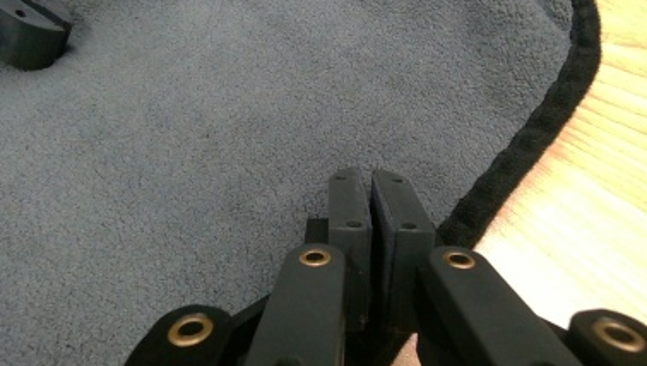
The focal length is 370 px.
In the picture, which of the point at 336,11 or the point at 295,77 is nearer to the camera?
the point at 295,77

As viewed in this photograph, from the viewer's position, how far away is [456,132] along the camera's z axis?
115 millimetres

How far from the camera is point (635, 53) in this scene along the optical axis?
0.148 m

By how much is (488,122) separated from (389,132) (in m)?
0.032

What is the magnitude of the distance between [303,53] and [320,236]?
0.289 ft

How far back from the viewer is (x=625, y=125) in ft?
0.428

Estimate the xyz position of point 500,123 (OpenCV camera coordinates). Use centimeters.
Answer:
(5.6, -1.9, 11.6)

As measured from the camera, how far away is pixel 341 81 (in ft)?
0.440

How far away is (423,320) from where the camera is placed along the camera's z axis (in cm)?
6.9

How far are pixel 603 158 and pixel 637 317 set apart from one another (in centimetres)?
5.3

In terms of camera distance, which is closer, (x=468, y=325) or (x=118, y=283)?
(x=468, y=325)

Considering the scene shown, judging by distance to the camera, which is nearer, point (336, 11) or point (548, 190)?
point (548, 190)

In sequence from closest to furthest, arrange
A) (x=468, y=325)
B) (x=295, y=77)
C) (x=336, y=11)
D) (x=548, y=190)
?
(x=468, y=325) → (x=548, y=190) → (x=295, y=77) → (x=336, y=11)

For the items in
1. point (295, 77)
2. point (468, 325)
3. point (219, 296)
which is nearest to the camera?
point (468, 325)

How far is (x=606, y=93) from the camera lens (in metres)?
0.138

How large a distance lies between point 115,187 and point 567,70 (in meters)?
0.153

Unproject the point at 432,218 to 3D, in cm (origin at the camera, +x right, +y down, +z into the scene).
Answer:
(2.9, 0.9, 9.9)

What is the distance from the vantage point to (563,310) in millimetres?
100

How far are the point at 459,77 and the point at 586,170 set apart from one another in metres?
0.053

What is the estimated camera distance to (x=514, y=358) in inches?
1.82

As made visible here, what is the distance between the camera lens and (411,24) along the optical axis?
14.8cm

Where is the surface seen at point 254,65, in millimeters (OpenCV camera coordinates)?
(-27, -46, 146)

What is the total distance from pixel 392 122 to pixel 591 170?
69mm
